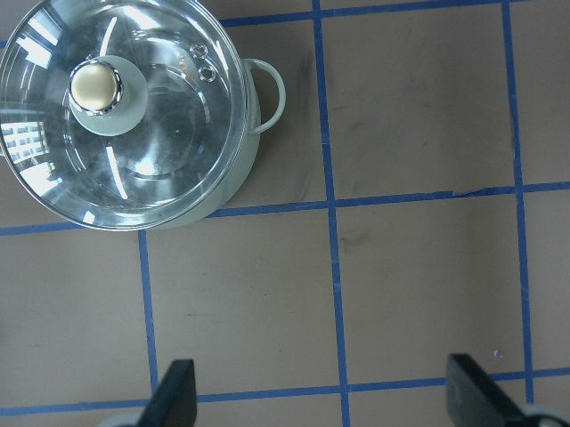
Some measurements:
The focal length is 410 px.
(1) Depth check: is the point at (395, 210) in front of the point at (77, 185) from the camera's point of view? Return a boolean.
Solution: false
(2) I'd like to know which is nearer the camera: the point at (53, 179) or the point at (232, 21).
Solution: point at (53, 179)
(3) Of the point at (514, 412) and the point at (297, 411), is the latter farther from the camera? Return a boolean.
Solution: true
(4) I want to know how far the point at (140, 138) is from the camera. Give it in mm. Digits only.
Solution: 435
